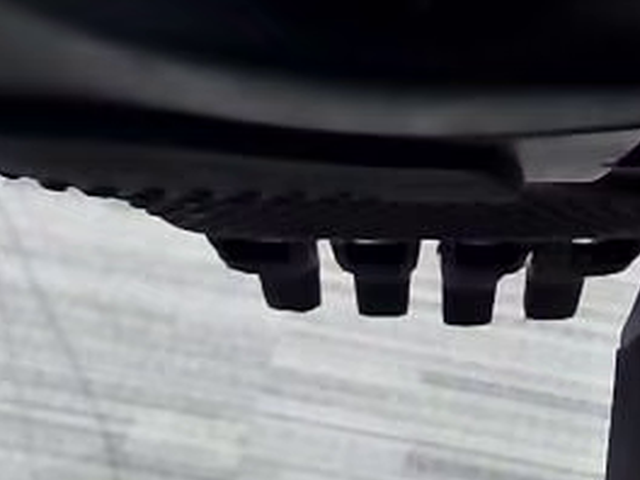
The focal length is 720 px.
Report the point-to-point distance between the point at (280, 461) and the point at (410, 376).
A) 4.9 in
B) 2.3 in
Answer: A) 4.9 in
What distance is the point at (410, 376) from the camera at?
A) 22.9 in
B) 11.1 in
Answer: A) 22.9 in
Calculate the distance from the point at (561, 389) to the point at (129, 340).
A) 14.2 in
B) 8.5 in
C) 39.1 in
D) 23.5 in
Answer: A) 14.2 in
